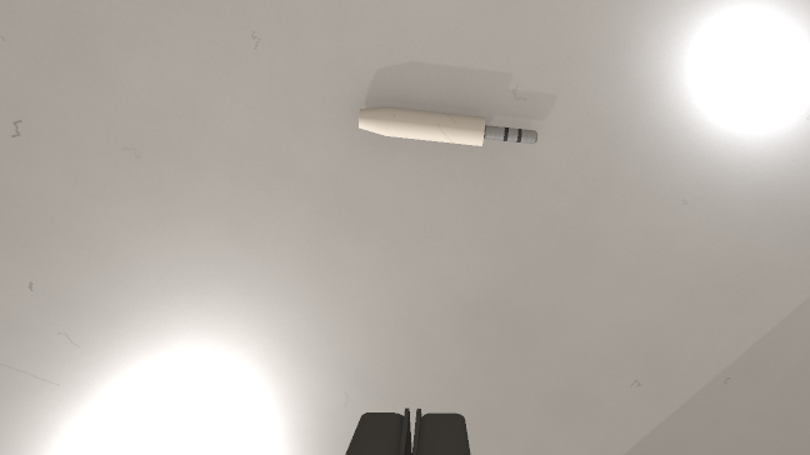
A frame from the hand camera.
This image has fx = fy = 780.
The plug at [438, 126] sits 9.8 centimeters from the gripper's fingertips.
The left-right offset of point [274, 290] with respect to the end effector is 5.1 centimeters left.
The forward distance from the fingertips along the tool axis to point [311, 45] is 10.4 centimeters.
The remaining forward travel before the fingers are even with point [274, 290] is 10.2 centimeters.
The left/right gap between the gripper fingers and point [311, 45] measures 3.2 centimeters left.
